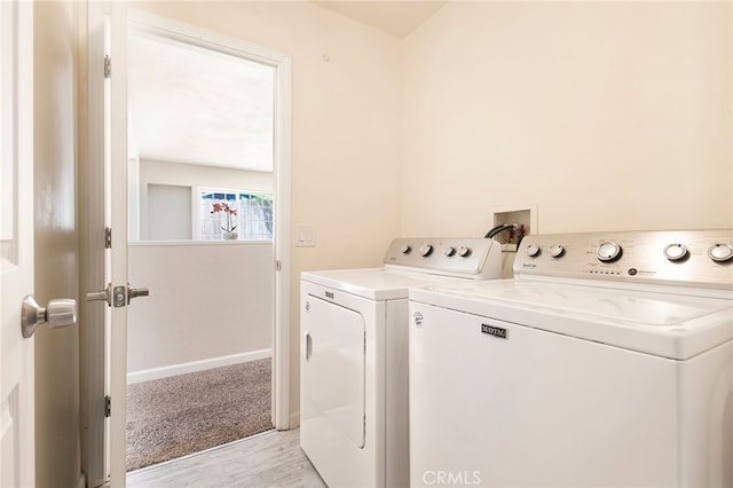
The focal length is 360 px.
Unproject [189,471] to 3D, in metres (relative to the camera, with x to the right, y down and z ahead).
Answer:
(-0.82, 1.05, 1.64)

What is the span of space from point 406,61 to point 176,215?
5.06 meters

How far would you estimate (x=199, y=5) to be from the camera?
174 cm

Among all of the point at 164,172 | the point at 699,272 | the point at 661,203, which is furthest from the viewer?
the point at 164,172

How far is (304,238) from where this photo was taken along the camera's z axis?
2033mm

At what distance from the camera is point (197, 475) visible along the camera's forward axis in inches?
63.4

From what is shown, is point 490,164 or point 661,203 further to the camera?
point 490,164

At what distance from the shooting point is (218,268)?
9.51 ft

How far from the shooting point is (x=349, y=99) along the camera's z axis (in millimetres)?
2191

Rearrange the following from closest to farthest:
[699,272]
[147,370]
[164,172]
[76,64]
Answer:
[699,272]
[76,64]
[147,370]
[164,172]

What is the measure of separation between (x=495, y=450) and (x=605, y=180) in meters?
1.08

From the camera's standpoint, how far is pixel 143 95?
9.92ft

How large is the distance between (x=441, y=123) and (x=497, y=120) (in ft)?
1.31

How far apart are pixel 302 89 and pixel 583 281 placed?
1707 millimetres

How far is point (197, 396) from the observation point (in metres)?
2.42

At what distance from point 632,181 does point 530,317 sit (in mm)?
893

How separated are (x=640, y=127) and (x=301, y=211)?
5.11 feet

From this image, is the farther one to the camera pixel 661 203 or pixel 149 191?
pixel 149 191

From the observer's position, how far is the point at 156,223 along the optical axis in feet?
19.3

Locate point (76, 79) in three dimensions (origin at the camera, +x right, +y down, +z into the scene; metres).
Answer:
(-1.19, -0.68, 1.46)

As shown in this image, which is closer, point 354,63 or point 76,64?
point 76,64

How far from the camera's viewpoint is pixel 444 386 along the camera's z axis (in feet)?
3.12

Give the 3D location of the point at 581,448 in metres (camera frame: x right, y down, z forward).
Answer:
(0.40, 0.38, 0.66)
